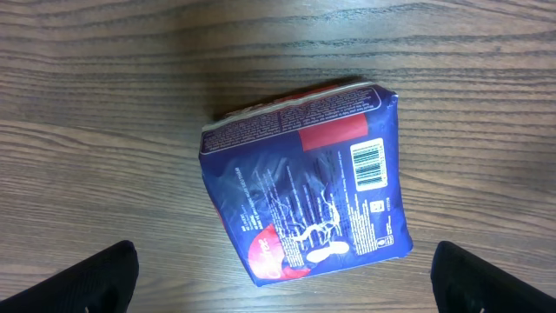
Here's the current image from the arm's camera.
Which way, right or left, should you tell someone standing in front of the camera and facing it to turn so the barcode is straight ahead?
left
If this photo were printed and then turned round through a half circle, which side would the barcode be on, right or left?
left
